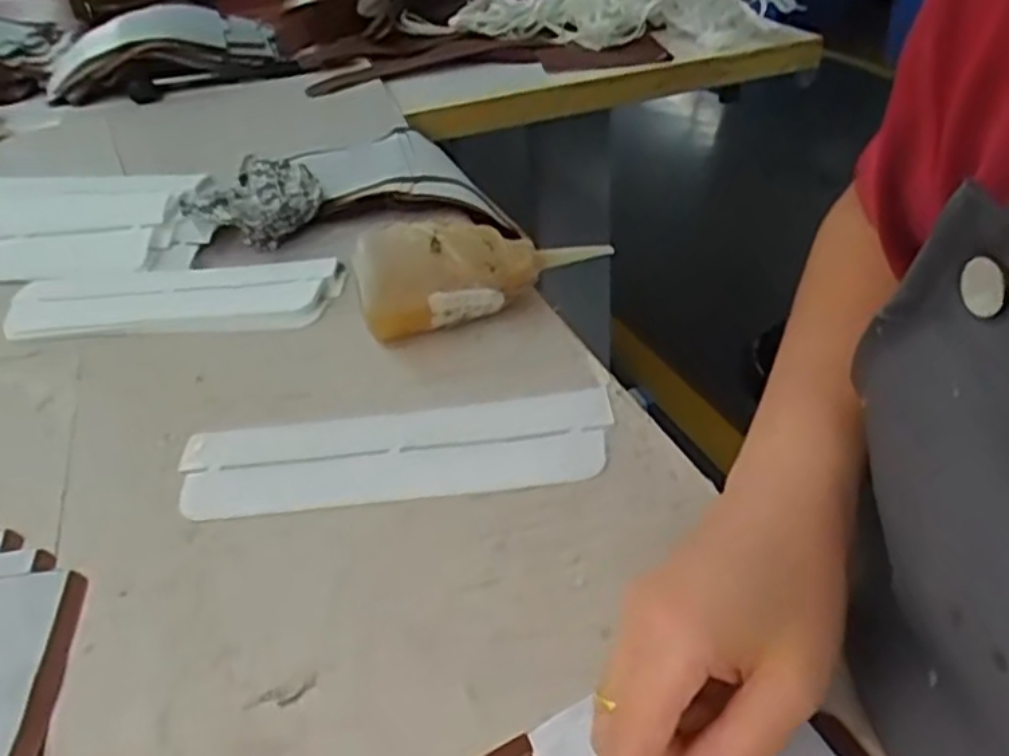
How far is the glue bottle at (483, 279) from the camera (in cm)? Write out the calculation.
Edge pixels: (364, 317), (614, 249)
Real size ~ 16.4 cm
Apparent size = sqrt((614 - 364)**2 + (317 - 249)**2) = 259 px
Focal length ~ 830 px
Depth = focal length * real size / apparent size = 830 * 16.4 / 259 = 52.6 cm
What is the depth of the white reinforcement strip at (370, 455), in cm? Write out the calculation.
Edge pixels: (183, 483), (605, 431)
Real size ~ 22.4 cm
Apparent size = sqrt((605 - 183)**2 + (483 - 431)**2) = 425 px
Depth = focal length * real size / apparent size = 830 * 22.4 / 425 = 43.7 cm
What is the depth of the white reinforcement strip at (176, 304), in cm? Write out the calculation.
Edge pixels: (6, 315), (341, 291)
Real size ~ 23.2 cm
Apparent size = sqrt((341 - 6)**2 + (315 - 291)**2) = 336 px
Depth = focal length * real size / apparent size = 830 * 23.2 / 336 = 57.3 cm
